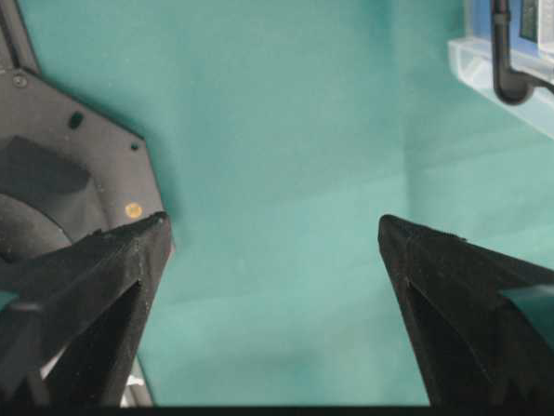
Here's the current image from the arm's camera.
**Question:** Say the depth of the surface at x=101, y=189.
**Answer:** Approximately 0.409 metres

**Question:** Say the depth of the surface at x=255, y=233.
**Answer:** Approximately 0.450 metres

**Question:** Say the depth of the surface at x=248, y=145.
**Answer:** Approximately 0.420 metres

**Question:** Say the depth of the surface at x=191, y=14.
**Answer:** Approximately 0.376 metres

**Question:** Say the depth of the surface at x=248, y=156.
**Answer:** Approximately 0.423 metres

**Question:** Say the depth of the surface at x=399, y=36.
**Answer:** Approximately 0.402 metres

**Question:** From this vantage point, how far off is the surface at x=19, y=227?
**Answer:** Approximately 0.335 metres

